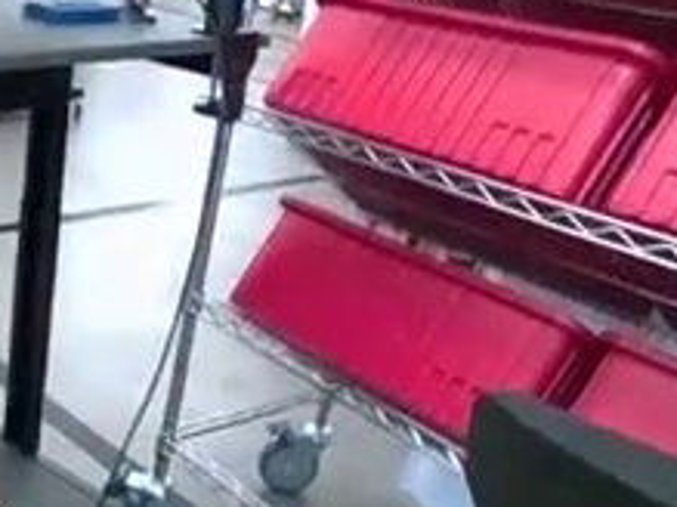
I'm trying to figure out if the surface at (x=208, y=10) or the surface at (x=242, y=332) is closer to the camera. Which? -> Should be the surface at (x=208, y=10).
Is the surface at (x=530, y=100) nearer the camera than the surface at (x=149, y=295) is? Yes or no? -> yes
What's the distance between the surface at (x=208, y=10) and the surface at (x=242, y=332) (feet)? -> Somewhere around 1.8 feet.
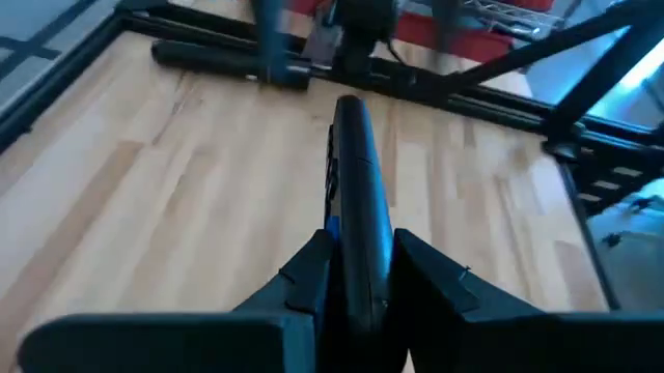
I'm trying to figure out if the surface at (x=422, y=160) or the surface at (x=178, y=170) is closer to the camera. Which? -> Should be the surface at (x=178, y=170).
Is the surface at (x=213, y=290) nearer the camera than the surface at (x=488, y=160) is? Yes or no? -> yes
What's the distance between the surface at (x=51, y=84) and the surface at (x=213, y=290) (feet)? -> Somewhere around 1.1 feet.
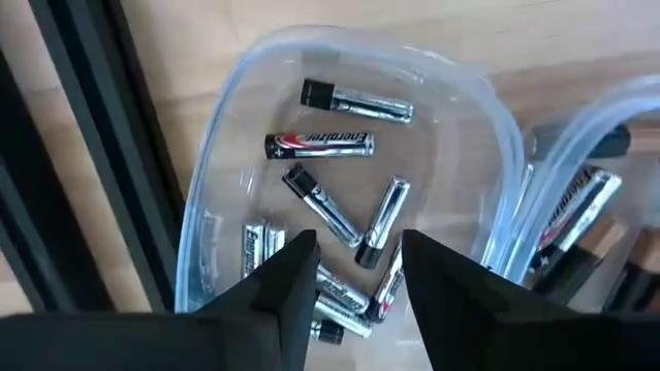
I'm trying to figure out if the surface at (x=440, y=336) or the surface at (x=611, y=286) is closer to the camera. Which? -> Should be the surface at (x=440, y=336).
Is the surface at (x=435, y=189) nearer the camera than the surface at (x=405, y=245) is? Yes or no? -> no
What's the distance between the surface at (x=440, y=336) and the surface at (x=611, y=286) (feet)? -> Somewhere around 0.4 feet.
